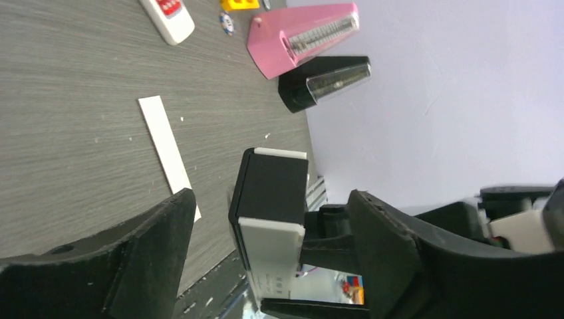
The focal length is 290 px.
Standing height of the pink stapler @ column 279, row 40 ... 187 mm
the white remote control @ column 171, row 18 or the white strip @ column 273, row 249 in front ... the white strip
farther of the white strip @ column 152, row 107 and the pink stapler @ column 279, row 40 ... the pink stapler
